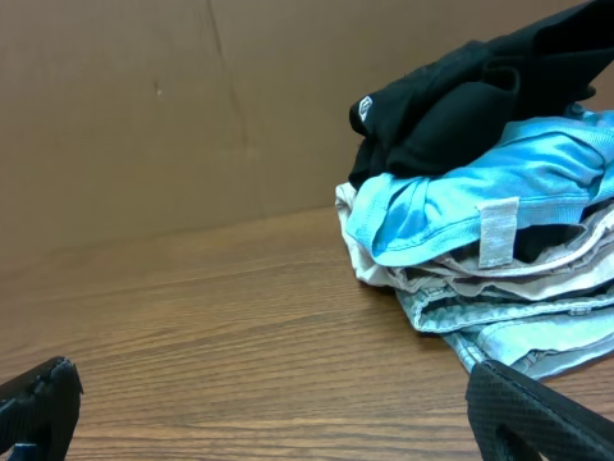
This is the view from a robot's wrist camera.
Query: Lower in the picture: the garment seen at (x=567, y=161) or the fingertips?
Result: the fingertips
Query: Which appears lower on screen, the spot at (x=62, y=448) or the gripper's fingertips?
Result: the spot at (x=62, y=448)
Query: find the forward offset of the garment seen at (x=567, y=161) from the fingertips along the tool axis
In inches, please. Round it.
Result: 8 inches
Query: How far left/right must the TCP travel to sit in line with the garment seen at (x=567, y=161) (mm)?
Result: 201 millimeters to the right
